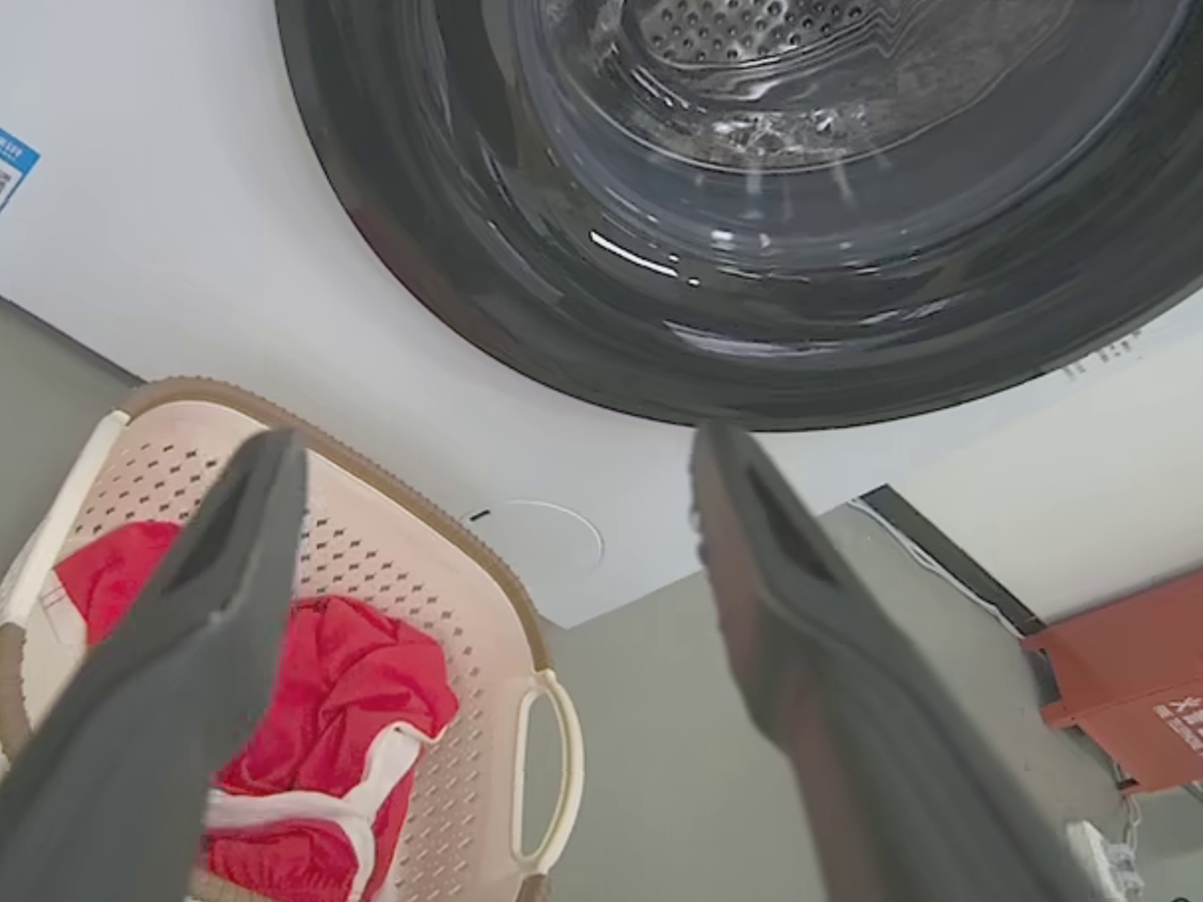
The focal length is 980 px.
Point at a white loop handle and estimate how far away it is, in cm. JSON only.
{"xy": [573, 776], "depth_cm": 54.2}
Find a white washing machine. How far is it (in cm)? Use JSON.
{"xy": [619, 38], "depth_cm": 49.8}
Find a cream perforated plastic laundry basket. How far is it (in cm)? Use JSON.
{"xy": [389, 554], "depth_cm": 61.1}
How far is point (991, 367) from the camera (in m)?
0.565
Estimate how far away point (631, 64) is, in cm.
50.7
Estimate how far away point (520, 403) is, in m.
0.640
